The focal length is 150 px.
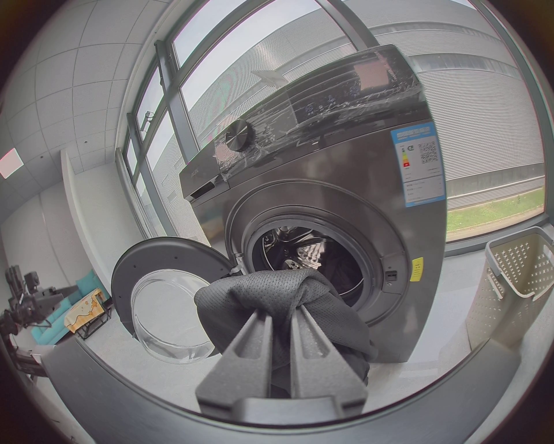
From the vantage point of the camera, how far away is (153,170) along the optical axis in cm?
181.9

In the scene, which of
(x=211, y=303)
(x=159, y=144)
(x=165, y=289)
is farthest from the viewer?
(x=159, y=144)

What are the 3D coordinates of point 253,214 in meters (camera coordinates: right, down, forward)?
(-0.053, -0.015, 0.332)

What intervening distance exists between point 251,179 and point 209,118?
1.222 meters

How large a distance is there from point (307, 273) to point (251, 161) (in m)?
0.235

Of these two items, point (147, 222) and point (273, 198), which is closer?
point (273, 198)

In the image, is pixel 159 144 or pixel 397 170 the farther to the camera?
pixel 159 144

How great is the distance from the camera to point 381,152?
16.7 centimetres

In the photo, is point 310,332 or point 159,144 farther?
point 159,144

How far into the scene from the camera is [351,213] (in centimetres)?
22.9

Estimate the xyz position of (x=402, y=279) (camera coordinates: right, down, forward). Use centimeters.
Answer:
(23.7, 10.9, 22.1)

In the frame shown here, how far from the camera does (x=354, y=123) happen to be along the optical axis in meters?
0.166

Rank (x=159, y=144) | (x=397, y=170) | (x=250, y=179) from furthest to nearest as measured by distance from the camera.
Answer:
(x=159, y=144) → (x=250, y=179) → (x=397, y=170)

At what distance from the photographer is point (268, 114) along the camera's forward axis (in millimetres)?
215

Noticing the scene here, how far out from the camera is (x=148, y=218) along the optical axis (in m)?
2.626

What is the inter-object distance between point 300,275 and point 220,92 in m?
1.409

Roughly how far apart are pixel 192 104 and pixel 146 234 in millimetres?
2939

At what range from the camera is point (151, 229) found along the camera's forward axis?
2.681m

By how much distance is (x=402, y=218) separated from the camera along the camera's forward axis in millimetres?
186

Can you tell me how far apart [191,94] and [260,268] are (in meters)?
1.677

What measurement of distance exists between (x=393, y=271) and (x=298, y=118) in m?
0.309

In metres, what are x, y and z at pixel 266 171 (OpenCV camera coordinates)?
(-0.019, -0.090, 0.261)

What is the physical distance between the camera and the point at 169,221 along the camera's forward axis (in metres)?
2.080
